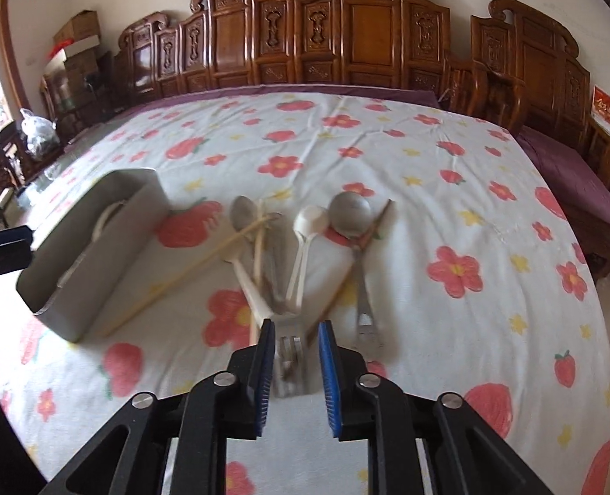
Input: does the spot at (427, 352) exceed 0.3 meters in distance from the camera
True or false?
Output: False.
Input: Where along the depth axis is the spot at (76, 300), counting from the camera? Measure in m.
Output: It's 0.171 meters away.
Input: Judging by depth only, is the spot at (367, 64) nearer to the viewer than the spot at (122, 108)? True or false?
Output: True.
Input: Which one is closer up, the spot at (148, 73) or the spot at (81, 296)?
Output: Looks like the spot at (81, 296).
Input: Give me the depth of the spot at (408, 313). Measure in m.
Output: 0.188 meters, roughly.
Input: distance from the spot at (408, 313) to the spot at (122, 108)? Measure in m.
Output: Somewhere around 2.096 meters.
